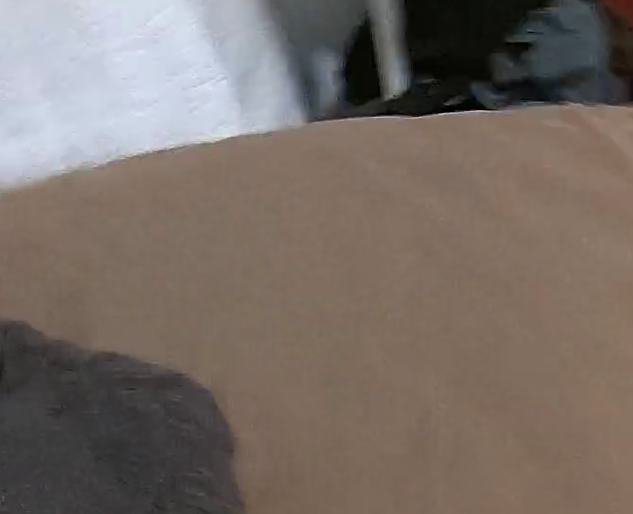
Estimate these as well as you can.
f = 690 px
camera to the spot at <496, 393> distance pls
Give it in inches. A rough figure will do. Just the number.
8

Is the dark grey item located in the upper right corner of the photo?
No, the lower left corner.

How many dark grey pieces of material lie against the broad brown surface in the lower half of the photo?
There is one dark grey piece of material.

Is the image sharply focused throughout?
No, the image is somewhat soft and blurry.

